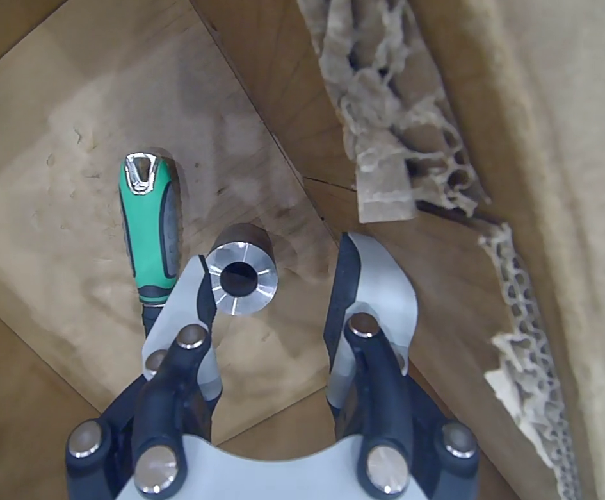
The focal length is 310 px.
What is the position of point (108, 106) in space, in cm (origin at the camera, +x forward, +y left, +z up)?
(16.2, 11.0, 7.9)

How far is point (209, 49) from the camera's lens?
16.1 cm

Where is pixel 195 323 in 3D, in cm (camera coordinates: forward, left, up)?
(9.1, 3.3, -2.3)

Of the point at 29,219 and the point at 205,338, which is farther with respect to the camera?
the point at 29,219

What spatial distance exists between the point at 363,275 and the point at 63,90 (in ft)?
0.616

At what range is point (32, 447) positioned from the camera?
16.9 centimetres

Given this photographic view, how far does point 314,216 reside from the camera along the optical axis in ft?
0.660

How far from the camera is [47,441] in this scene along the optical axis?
179 mm

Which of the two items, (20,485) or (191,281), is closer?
(191,281)

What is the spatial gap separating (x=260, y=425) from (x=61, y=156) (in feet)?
0.762

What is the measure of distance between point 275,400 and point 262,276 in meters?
0.134

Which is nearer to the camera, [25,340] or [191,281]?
[191,281]

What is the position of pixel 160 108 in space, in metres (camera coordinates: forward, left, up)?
(0.167, 0.082, 0.078)

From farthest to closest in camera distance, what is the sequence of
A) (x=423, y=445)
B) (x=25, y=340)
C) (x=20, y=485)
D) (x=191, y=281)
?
1. (x=25, y=340)
2. (x=20, y=485)
3. (x=191, y=281)
4. (x=423, y=445)

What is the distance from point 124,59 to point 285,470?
0.197 metres

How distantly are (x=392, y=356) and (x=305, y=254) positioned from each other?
0.431 feet

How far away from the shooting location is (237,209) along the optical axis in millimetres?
192

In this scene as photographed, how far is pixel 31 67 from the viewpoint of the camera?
14.9cm

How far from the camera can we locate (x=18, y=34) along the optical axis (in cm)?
13.8

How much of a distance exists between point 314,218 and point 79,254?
14.9cm

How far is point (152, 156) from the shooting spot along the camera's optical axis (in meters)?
0.150

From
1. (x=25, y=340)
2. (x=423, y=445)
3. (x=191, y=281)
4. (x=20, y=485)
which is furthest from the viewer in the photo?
(x=25, y=340)

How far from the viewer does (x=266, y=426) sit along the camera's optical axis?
0.240 meters
